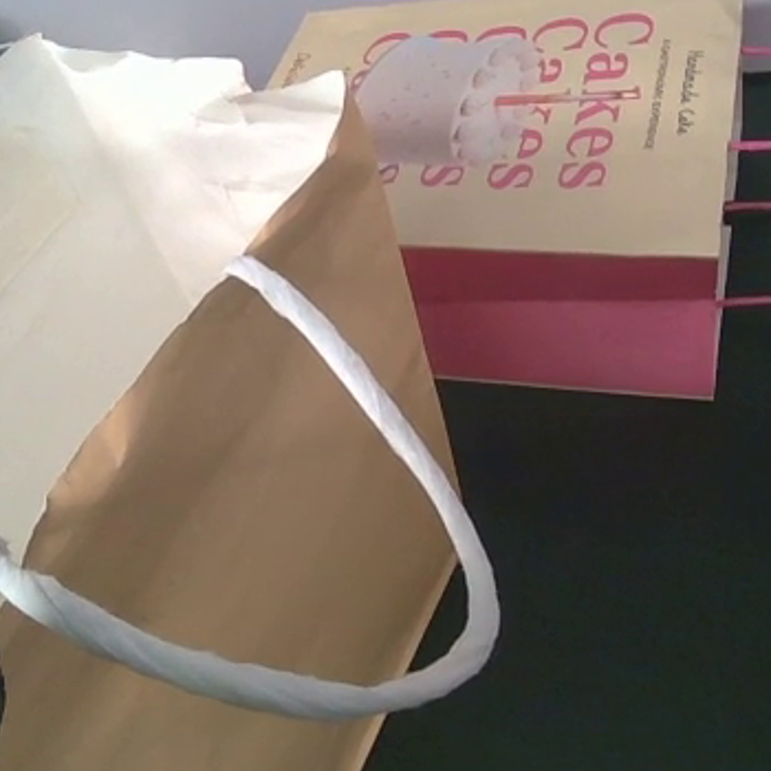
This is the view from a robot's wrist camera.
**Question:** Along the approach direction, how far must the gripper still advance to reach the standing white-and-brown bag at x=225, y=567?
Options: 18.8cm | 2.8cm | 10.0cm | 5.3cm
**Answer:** 10.0cm

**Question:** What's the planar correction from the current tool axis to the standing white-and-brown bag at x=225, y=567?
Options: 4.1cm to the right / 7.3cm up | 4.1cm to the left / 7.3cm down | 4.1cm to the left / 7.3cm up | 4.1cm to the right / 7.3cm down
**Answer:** 4.1cm to the left / 7.3cm down

